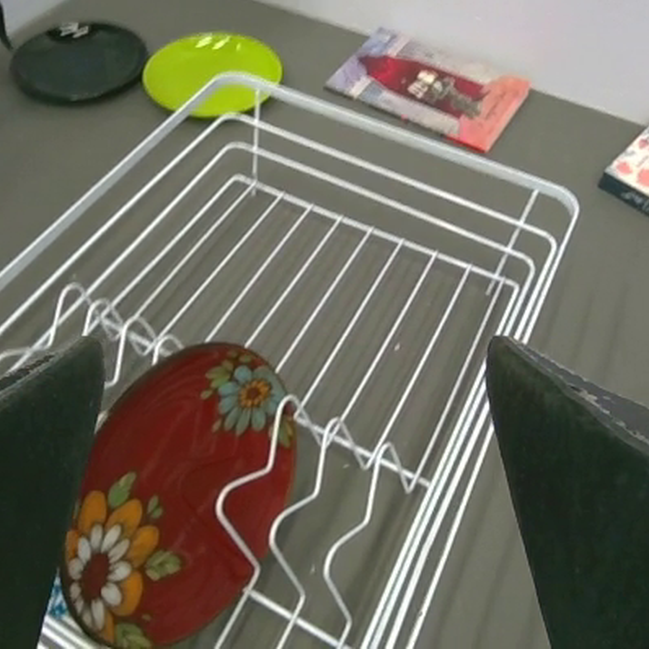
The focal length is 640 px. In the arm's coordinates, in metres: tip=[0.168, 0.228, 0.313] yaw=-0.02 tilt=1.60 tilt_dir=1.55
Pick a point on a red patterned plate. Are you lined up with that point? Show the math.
Red patterned plate: at (152, 568)
Spot straight below the gripper: (282, 638)
Offset right in the image ≈ -0.068 m
Offset up in the image ≈ 0.018 m
Image right, in the arm's axes = (cos(yaw), sin(yaw)) = (cos(-0.02), sin(-0.02)) = (1.000, -0.020)
Image up, in the arm's axes = (-sin(yaw), cos(yaw)) = (0.020, 1.000)
Move = offset right × image right + offset up × image up = -0.068 × (1.000, -0.020) + 0.018 × (0.020, 1.000) = (-0.068, 0.019) m
Goal = tip + move = (0.168, 0.228) + (-0.068, 0.019) = (0.100, 0.247) m
Length of the move = √((-0.068)² + 0.019²) = 0.071 m
Lined up (within 0.02 m)? 0.071 ≥ 0.02, so no
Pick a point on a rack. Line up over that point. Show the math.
Rack: at (369, 274)
Spot straight below the gripper: (282, 638)
Offset right in the image ≈ 0.068 m
Offset up in the image ≈ 0.275 m
Image right, in the arm's axes = (cos(yaw), sin(yaw)) = (cos(-0.02), sin(-0.02)) = (1.000, -0.020)
Image up, in the arm's axes = (-sin(yaw), cos(yaw)) = (0.020, 1.000)
Move = offset right × image right + offset up × image up = 0.068 × (1.000, -0.020) + 0.275 × (0.020, 1.000) = (0.074, 0.274) m
Goal = tip + move = (0.168, 0.228) + (0.074, 0.274) = (0.242, 0.502) m
Length of the move = √(0.074² + 0.274²) = 0.284 m
Lined up already (within 0.02 m)? 0.284 ≥ 0.02, so no
